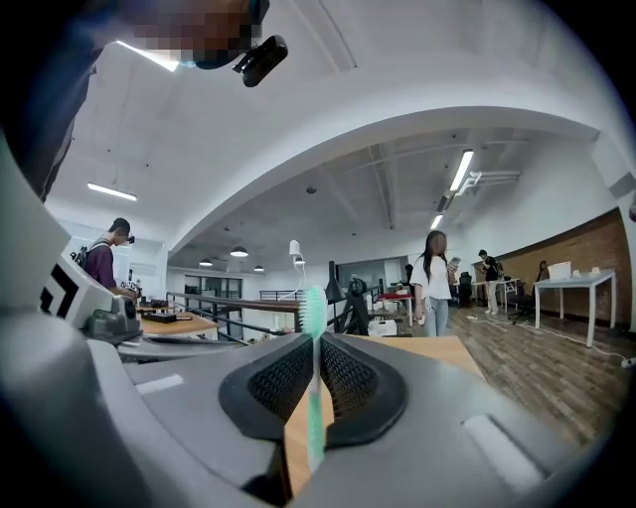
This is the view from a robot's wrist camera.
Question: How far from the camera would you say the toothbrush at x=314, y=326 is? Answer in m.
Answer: It's 0.099 meters away.

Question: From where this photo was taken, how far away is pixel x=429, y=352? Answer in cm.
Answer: Somewhere near 51.4 centimeters.

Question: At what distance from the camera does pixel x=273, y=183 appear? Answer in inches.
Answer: It's 54.6 inches away.

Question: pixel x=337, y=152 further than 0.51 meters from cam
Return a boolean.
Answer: true

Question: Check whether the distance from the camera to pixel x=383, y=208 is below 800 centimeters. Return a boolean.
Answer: true

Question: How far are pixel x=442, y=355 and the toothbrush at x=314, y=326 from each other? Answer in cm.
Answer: About 74.4 centimeters, straight-line.

